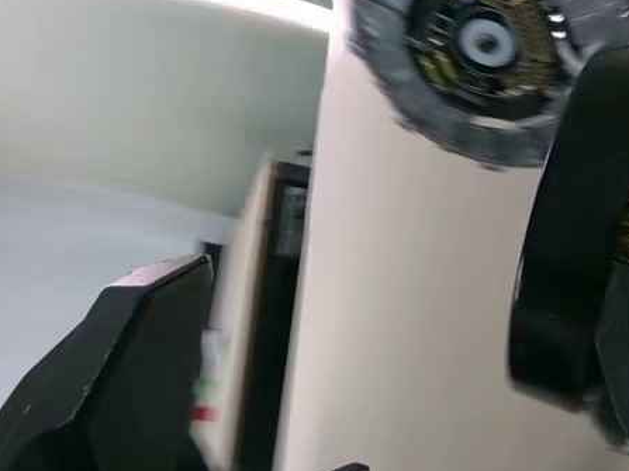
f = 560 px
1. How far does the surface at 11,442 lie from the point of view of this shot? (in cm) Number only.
5.9
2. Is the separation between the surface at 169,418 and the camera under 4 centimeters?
no
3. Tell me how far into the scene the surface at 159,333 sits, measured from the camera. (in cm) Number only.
7.9
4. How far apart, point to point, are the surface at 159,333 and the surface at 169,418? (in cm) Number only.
1.3
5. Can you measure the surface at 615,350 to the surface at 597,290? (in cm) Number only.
1.3
